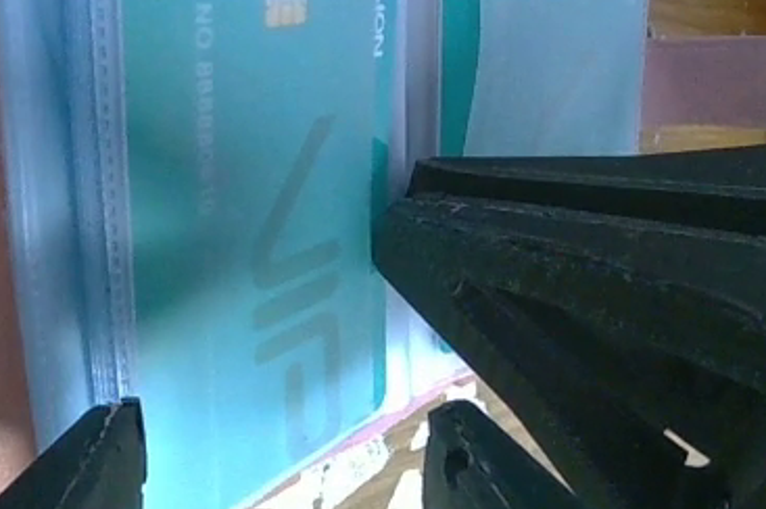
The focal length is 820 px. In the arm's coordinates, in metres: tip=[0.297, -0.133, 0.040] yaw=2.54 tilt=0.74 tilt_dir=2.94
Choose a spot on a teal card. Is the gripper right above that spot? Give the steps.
Teal card: pixel (241, 195)
Going straight down, the gripper lands at: (183, 393)
Gap right in the image ≈ 0.010 m
Gap up in the image ≈ 0.025 m
Image right, in the arm's axes = (cos(yaw), sin(yaw)) = (cos(2.54), sin(2.54)) = (-0.824, 0.566)
Image up, in the arm's axes = (-sin(yaw), cos(yaw)) = (-0.566, -0.824)
Move = gap right × image right + gap up × image up = 0.010 × (-0.824, 0.566) + 0.025 × (-0.566, -0.824) = (-0.022, -0.015) m
Target = tip + move = (0.297, -0.133) + (-0.022, -0.015) = (0.275, -0.148) m
Length of the move = √((-0.022)² + (-0.015)²) = 0.027 m
Lined up (within 0.02 m)? 0.027 ≥ 0.02, so no
